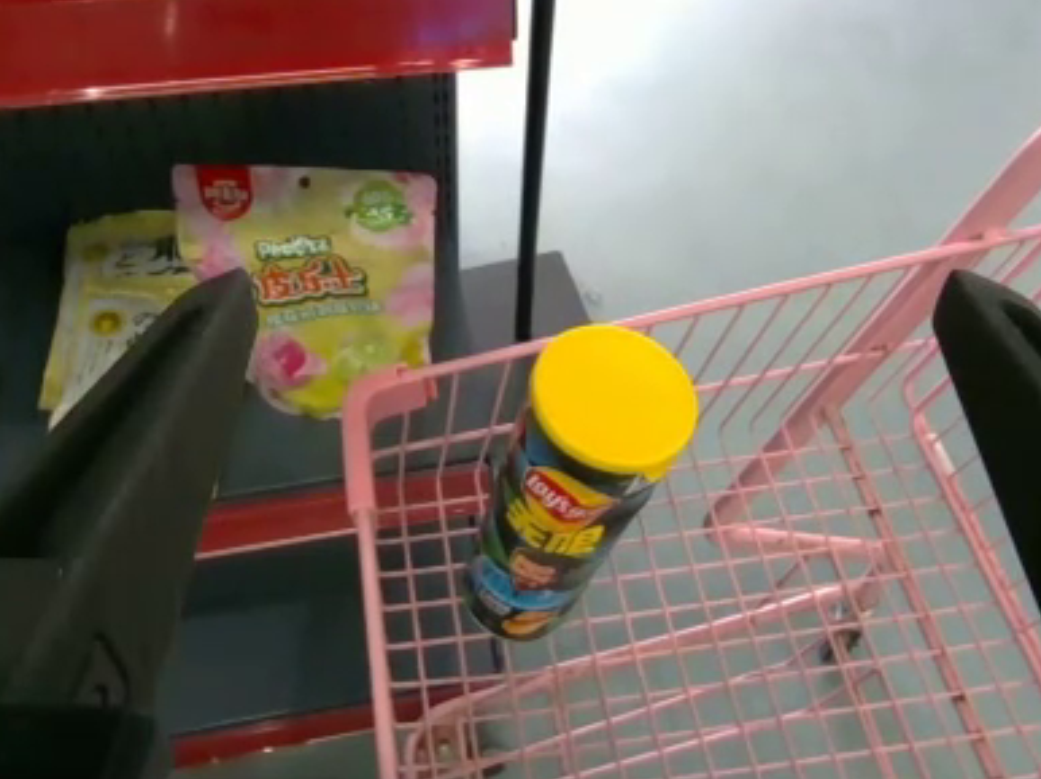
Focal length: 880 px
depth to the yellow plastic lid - 34.6 cm
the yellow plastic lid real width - 6.6 cm
